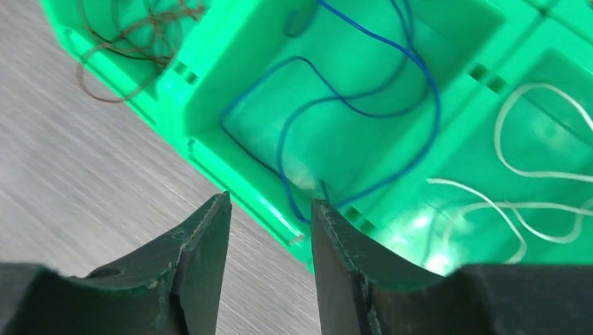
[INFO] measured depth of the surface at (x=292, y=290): 0.286 m
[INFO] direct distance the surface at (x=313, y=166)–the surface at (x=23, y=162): 0.264 m
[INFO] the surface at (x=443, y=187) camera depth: 0.256 m
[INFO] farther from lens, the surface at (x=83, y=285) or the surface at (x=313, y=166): the surface at (x=313, y=166)
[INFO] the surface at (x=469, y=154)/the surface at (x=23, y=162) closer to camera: the surface at (x=469, y=154)
